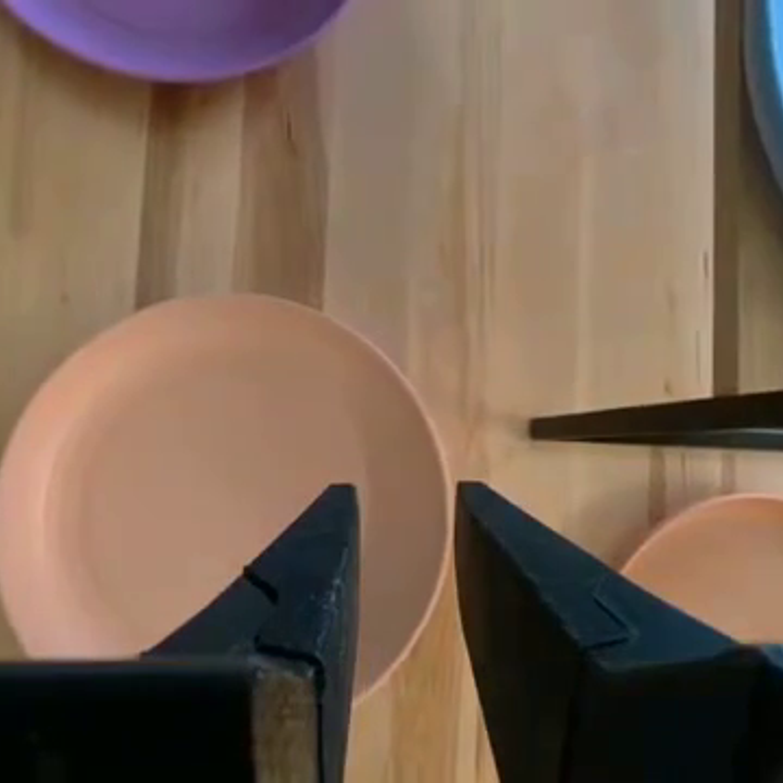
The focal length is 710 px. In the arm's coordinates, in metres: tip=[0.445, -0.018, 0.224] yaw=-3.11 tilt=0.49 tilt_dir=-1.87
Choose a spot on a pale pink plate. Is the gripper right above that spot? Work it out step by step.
Pale pink plate: at (227, 405)
Where the gripper would land: (283, 483)
Error right in the picture: about -0.027 m
Error up in the picture: about 0.037 m
Picture right, in the arm's axes = (cos(yaw), sin(yaw)) = (cos(-3.11), sin(-3.11)) = (-1.000, -0.032)
Picture up, in the arm's axes = (-sin(yaw), cos(yaw)) = (0.032, -1.000)
Move = error right * picture right + error up * picture up = -0.027 * (-1.000, -0.032) + 0.037 * (0.032, -1.000) = (0.028, -0.036) m
Target = tip + move = (0.445, -0.018) + (0.028, -0.036) = (0.473, -0.054) m
Length of the move = sqrt(0.028^2 + (-0.036)^2) = 0.046 m
Lined up (within 0.02 m)? 0.046 >= 0.02, so no
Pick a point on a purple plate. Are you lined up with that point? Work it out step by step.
Purple plate: at (153, 40)
Where the gripper would land: (283, 483)
Error right in the picture: about -0.064 m
Error up in the picture: about 0.209 m
Picture right, in the arm's axes = (cos(yaw), sin(yaw)) = (cos(-3.11), sin(-3.11)) = (-1.000, -0.032)
Picture up, in the arm's axes = (-sin(yaw), cos(yaw)) = (0.032, -1.000)
Move = error right * picture right + error up * picture up = -0.064 * (-1.000, -0.032) + 0.209 * (0.032, -1.000) = (0.071, -0.207) m
Target = tip + move = (0.445, -0.018) + (0.071, -0.207) = (0.516, -0.225) m
Length of the move = sqrt(0.071^2 + (-0.207)^2) = 0.219 m
Lined up (within 0.02 m)? 0.219 >= 0.02, so no
